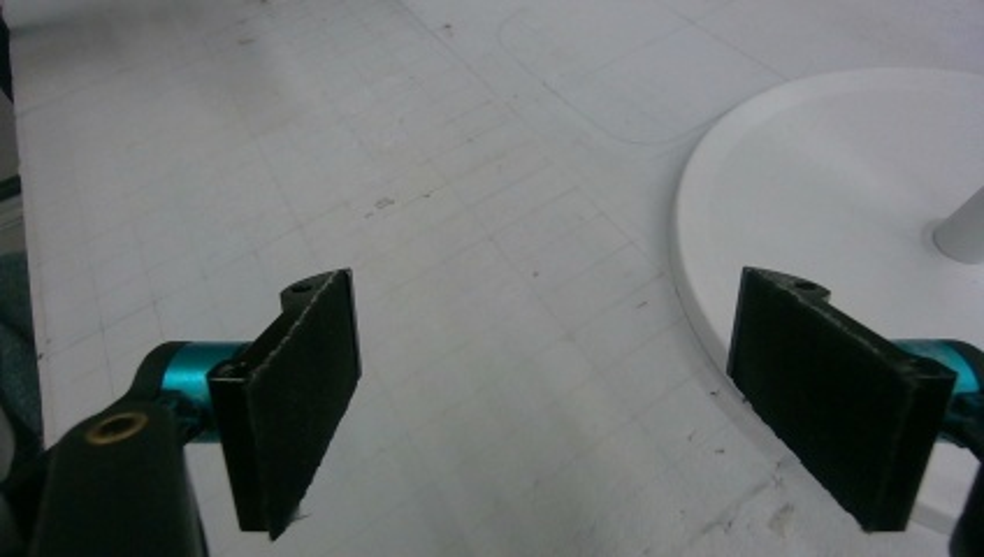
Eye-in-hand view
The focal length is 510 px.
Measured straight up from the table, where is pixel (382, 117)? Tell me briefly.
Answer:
It's 0.0 inches up.
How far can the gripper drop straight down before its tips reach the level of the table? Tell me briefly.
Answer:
The tips are 3.1 inches up.
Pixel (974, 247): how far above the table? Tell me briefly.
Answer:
Its height is 0.7 inches.
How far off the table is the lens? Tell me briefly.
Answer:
The camera is at 7.0 inches.
